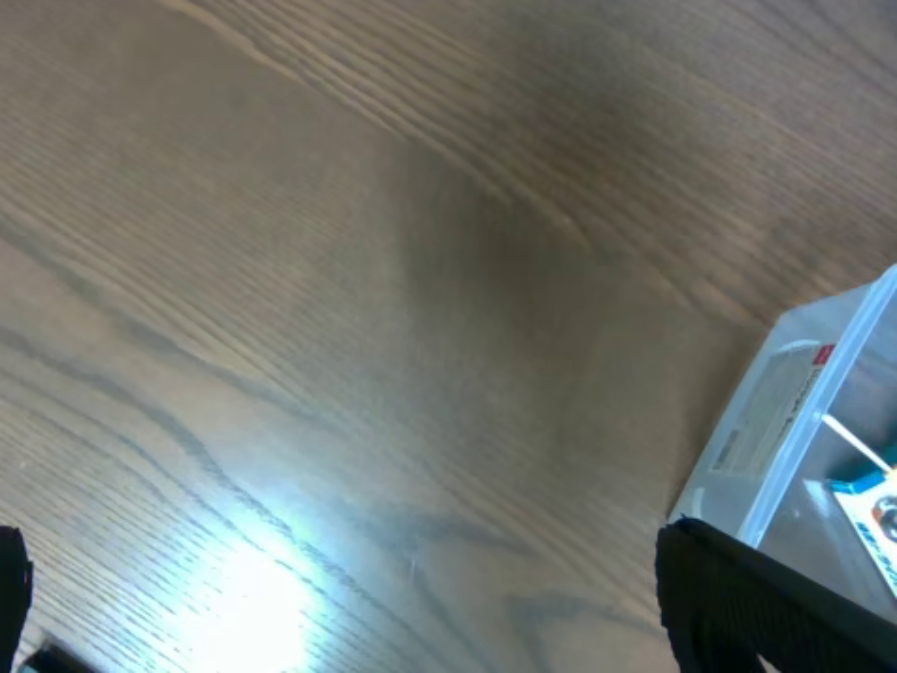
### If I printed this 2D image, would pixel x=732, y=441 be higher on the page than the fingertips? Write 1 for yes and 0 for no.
1

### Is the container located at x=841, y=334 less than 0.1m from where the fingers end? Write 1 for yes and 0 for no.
0

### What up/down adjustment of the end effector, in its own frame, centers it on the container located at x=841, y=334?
down by 0.058m

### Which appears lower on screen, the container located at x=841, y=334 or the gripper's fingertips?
the gripper's fingertips

